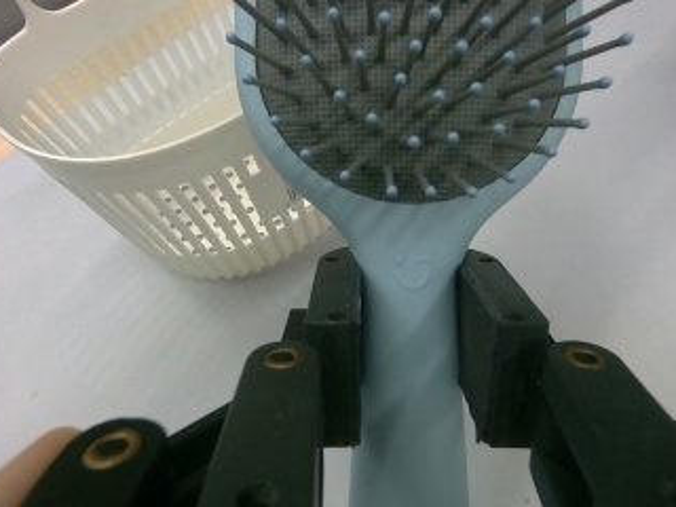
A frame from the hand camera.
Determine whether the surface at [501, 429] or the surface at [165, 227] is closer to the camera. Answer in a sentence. Looking at the surface at [501, 429] and the surface at [165, 227], what sits nearer the lens is the surface at [501, 429].
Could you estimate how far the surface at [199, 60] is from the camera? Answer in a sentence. Relative to the camera, the surface at [199, 60] sits at a depth of 25.2 centimetres.
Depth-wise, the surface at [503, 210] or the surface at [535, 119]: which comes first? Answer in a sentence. Measured from the camera, the closer of the surface at [503, 210] and the surface at [535, 119] is the surface at [535, 119].
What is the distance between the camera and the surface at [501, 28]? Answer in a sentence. Relative to the camera, the surface at [501, 28] sits at a depth of 7.8 centimetres.
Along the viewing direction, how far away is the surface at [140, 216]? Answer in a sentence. Measured from the camera, the surface at [140, 216] is 18.3 centimetres away.
